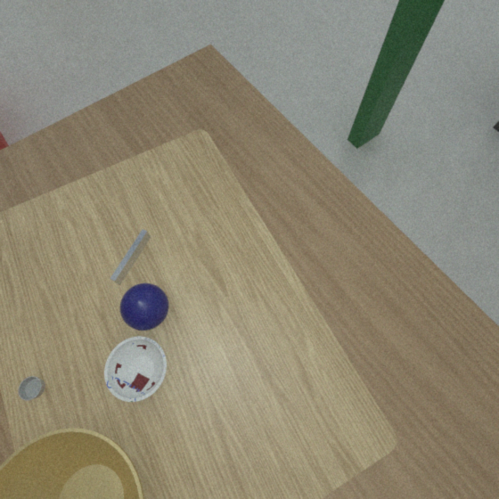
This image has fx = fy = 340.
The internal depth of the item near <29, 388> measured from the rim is 0.01 meters.
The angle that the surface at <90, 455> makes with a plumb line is 37°.
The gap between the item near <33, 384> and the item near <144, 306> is 0.14 meters.
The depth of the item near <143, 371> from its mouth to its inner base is 0.03 meters.
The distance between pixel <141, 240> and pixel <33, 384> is 0.25 meters.
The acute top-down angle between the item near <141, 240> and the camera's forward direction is 27°.
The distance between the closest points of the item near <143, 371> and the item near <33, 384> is 0.09 meters.
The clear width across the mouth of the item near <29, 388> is 0.03 meters.
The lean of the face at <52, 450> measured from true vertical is 28°.
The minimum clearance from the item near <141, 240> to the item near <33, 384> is 0.16 meters.
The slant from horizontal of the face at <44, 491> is 53°.
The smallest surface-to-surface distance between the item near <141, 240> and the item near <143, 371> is 0.09 meters.
